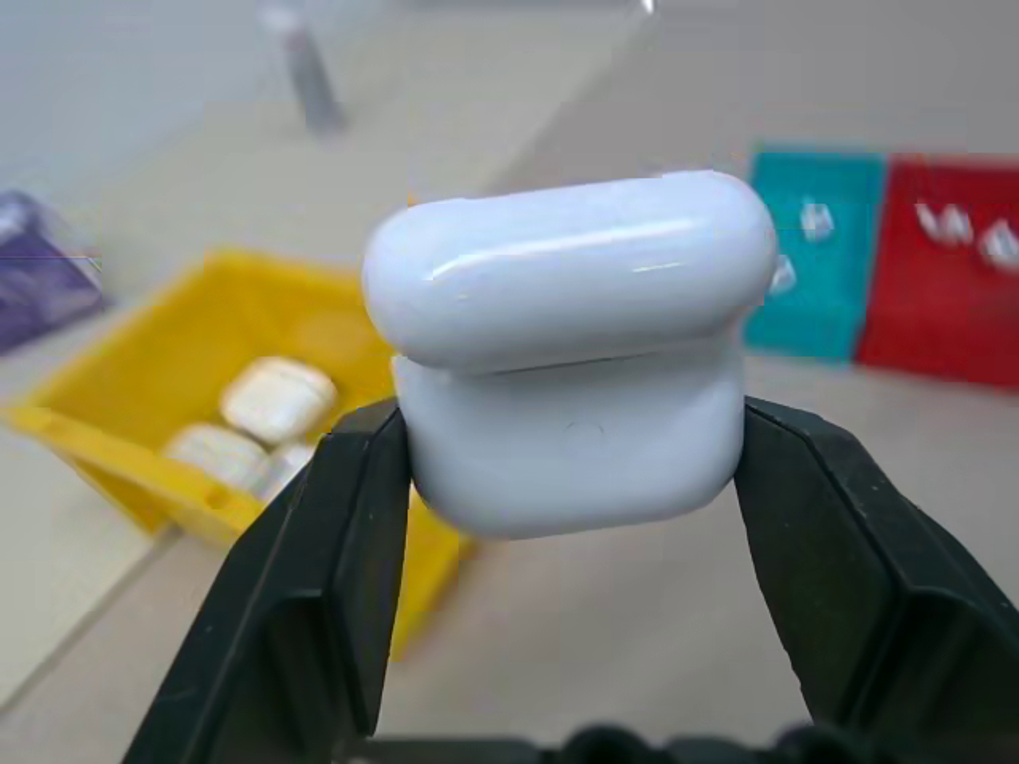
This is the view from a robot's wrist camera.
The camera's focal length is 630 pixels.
In the real world, how wide is the small rounded glossy white case near (564,322), in centimetres? Tell me briefly.
Answer:
4.9 cm or so.
